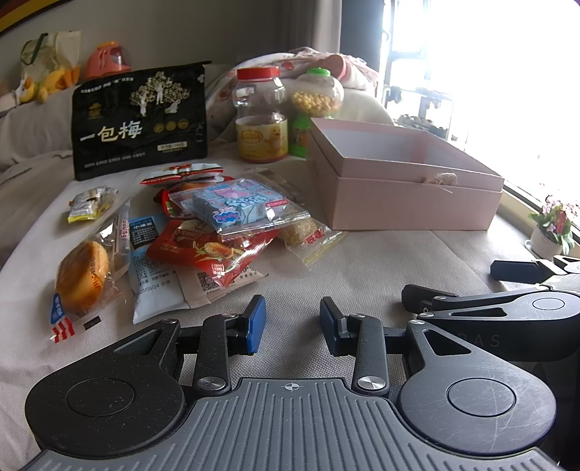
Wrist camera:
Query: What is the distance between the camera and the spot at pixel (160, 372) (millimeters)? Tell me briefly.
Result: The estimated depth of the spot at pixel (160, 372) from the camera is 60 millimeters.
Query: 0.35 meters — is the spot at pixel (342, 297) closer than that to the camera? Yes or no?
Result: yes
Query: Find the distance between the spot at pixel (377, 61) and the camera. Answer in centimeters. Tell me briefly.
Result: From the lens, the spot at pixel (377, 61) is about 96.7 centimeters away.
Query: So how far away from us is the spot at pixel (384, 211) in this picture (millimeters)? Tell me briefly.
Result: Seen from the camera, the spot at pixel (384, 211) lies at a depth of 240 millimeters.
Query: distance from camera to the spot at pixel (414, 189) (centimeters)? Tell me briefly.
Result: Seen from the camera, the spot at pixel (414, 189) lies at a depth of 22.9 centimeters.
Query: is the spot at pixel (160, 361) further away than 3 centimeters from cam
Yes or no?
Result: yes
